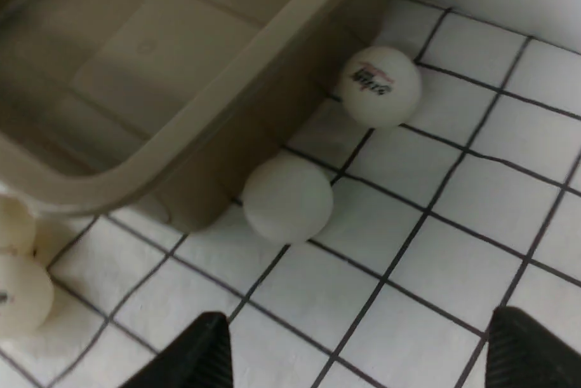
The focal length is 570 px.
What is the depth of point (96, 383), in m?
0.253
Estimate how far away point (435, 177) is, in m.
0.276
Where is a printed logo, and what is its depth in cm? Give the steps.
Location: (369, 77)
Edge pixels: (355, 71), (390, 91)
Apparent span = √((390 - 355)² + (91 - 71)²) = 40 px
Real span ≈ 2.0 cm
Depth = focal length · real span / apparent span = 570 · 2.0 / 40 = 28.5 cm
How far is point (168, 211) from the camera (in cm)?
24.5
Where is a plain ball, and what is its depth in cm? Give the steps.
Location: (288, 188)
Edge pixels: (242, 199), (333, 199)
Apparent span = 333 - 242 = 91 px
Real span ≈ 4.2 cm
Depth = focal length · real span / apparent span = 570 · 4.2 / 91 = 26.3 cm
